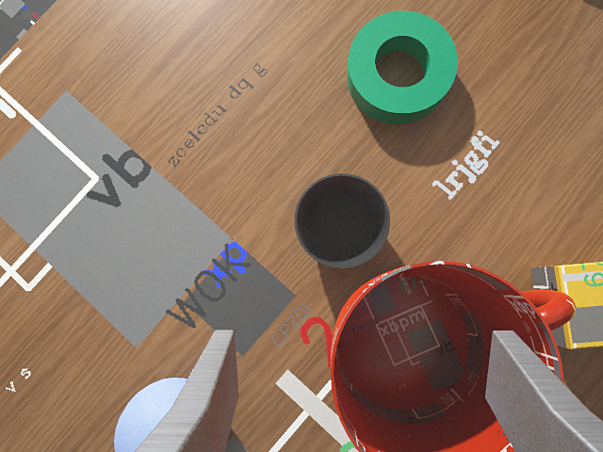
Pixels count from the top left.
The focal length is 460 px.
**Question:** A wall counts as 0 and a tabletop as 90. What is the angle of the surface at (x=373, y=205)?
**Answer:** ~14 degrees

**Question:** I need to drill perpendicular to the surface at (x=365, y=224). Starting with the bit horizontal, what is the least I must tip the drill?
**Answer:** ~90 degrees

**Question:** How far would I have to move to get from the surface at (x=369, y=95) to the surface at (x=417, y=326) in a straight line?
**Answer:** ~0.14 meters

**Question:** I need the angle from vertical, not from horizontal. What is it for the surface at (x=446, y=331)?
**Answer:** ~90 degrees

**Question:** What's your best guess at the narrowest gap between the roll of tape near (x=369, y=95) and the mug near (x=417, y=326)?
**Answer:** ~0.09 meters

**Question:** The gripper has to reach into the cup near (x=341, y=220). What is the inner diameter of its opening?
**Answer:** ~0.05 meters

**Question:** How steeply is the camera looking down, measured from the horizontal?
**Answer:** ~82 degrees

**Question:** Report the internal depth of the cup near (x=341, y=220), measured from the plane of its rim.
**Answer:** ~0.03 meters

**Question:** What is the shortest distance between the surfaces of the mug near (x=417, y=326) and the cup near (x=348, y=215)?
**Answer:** ~0.01 meters

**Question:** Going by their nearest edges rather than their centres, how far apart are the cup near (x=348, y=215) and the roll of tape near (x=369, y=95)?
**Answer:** ~0.05 meters

